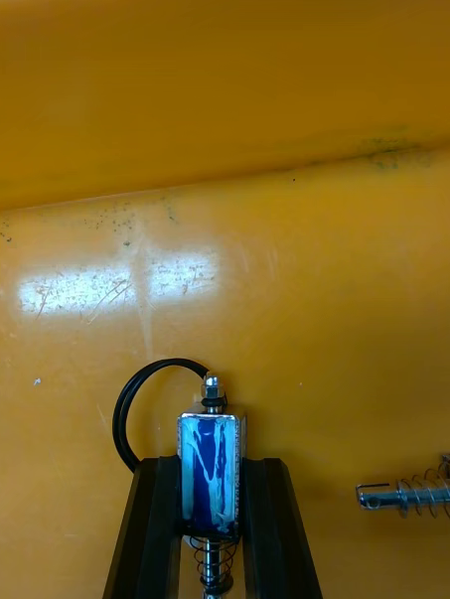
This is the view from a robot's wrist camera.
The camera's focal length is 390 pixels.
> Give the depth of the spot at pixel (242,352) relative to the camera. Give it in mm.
109 mm
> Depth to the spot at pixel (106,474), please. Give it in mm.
110 mm
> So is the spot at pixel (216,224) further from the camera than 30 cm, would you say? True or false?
false
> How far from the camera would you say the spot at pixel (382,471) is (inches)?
4.1 in
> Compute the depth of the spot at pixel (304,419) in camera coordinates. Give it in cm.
10.6 cm
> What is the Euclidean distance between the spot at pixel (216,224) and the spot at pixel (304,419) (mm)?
60 mm
